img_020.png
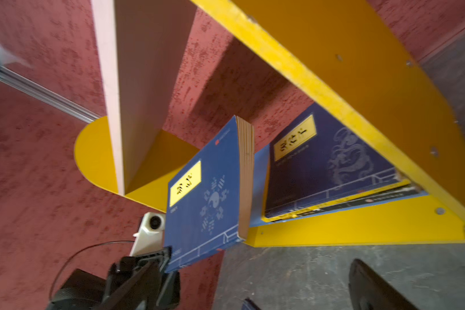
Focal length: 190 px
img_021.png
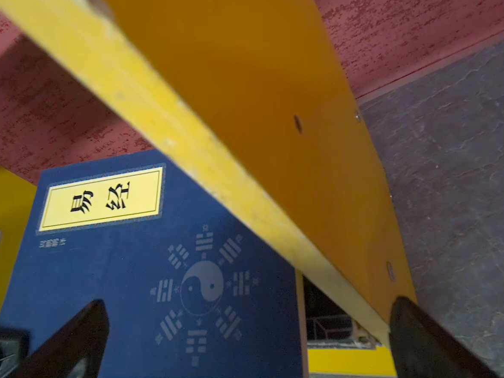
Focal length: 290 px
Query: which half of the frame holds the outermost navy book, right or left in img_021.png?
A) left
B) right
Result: A) left
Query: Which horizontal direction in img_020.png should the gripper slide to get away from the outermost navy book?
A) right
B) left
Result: B) left
